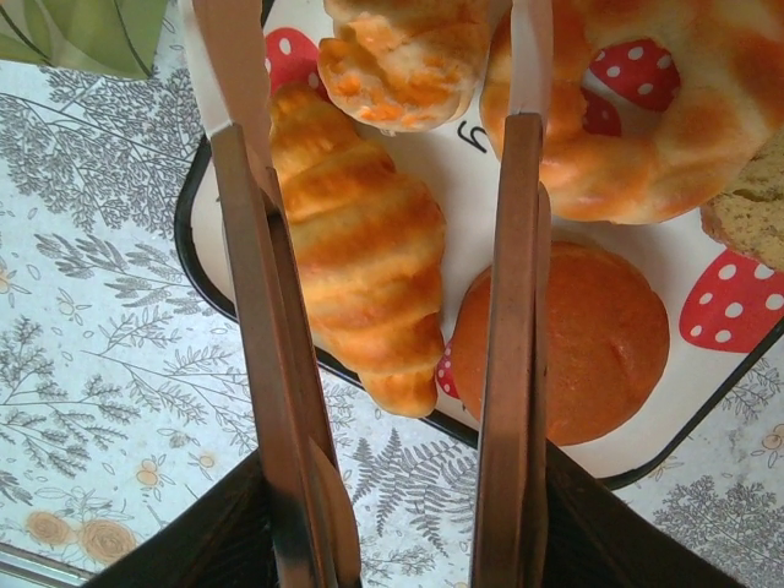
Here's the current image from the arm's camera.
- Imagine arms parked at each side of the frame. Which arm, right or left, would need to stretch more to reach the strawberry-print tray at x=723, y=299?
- left
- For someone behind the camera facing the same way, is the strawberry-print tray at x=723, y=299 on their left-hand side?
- no
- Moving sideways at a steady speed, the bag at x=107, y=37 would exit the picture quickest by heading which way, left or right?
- left
